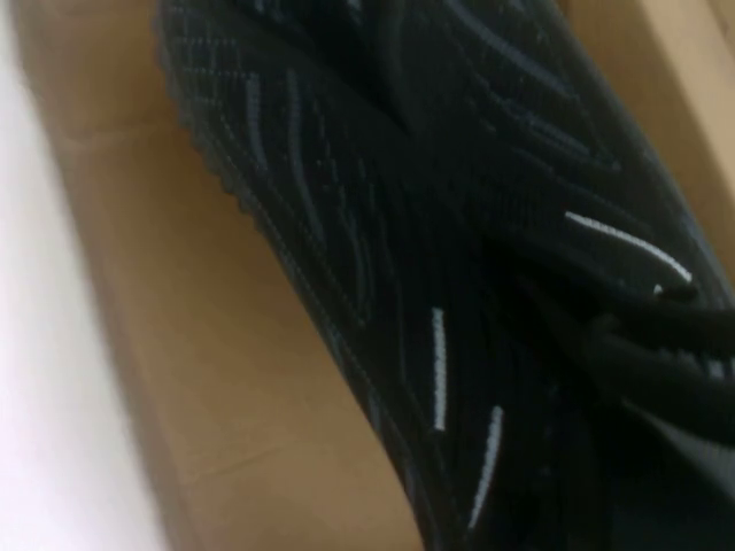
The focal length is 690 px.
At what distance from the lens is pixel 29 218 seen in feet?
0.98

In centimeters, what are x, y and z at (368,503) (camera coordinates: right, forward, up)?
(0.4, 30.0, -9.5)

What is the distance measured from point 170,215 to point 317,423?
0.11m

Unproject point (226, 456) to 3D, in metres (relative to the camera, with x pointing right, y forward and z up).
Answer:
(-0.055, 0.292, -0.073)

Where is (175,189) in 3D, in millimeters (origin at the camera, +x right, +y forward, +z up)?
(-82, 310, 42)

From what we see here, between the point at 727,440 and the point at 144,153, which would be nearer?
the point at 727,440

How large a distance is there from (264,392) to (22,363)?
98 mm

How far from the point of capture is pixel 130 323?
0.30m

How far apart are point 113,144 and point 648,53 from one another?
227mm

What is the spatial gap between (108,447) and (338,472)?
9.6cm

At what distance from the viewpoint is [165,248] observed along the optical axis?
30.5 centimetres

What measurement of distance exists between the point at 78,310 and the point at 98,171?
63 millimetres

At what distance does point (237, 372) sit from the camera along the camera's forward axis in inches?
11.81

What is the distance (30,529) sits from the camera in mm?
268

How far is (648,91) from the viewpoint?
0.27 meters

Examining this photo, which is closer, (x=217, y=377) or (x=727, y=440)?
(x=727, y=440)

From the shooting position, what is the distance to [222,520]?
285mm

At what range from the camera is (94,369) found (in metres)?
0.29

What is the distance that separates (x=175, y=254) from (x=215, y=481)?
0.325ft

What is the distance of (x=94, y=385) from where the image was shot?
0.29 m

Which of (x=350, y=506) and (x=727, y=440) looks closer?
(x=727, y=440)
